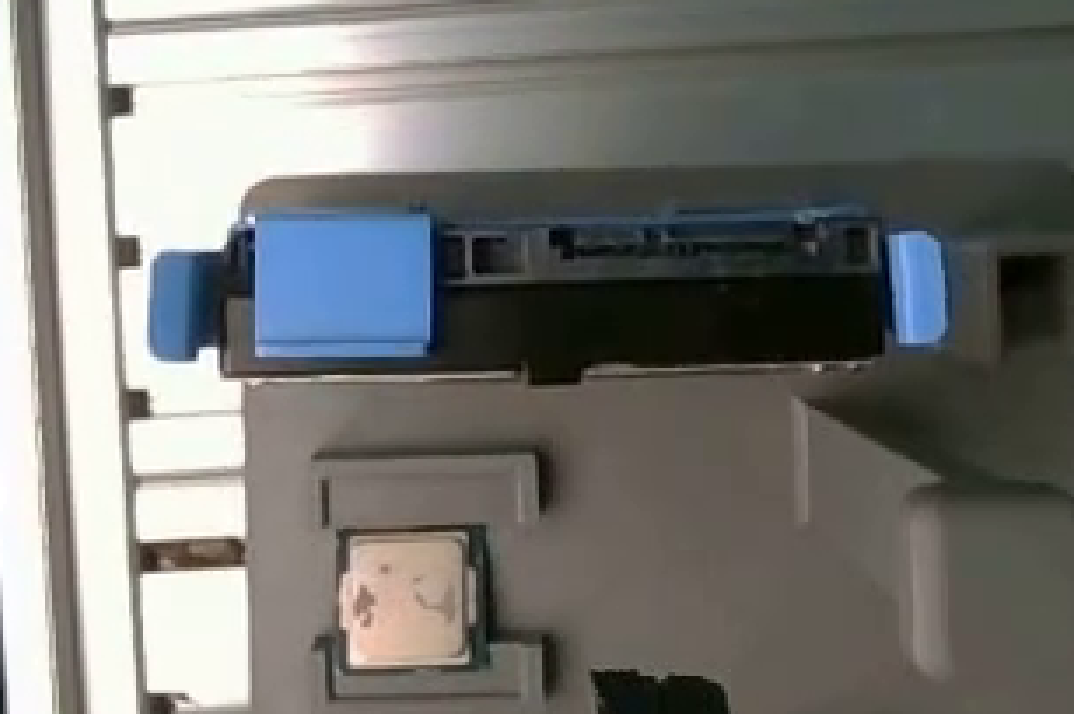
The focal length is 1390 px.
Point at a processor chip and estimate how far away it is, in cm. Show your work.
Position in the image: (404, 579)
Edges: (341, 600), (474, 600)
Apparent size = 474 - 341 = 133 px
Real size ≈ 3.3 cm
Distance from the camera = focal length * real size / apparent size = 1390 * 3.3 / 133 = 34.5 cm
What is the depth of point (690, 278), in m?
0.21
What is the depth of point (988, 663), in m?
0.22
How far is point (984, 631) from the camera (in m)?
0.22
